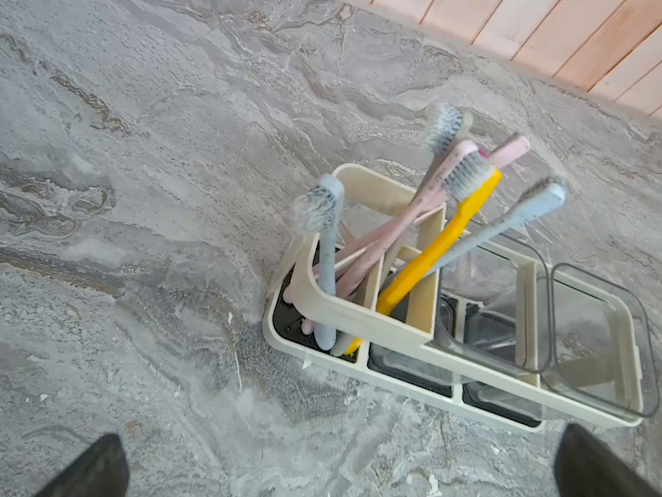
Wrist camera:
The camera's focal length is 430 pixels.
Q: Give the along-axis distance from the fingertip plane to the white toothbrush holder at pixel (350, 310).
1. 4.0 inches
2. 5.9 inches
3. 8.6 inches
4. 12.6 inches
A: 1
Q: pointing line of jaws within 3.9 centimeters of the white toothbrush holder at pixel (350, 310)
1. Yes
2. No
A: 2
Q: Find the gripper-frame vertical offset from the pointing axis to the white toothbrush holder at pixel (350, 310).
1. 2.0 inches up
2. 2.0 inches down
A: 2
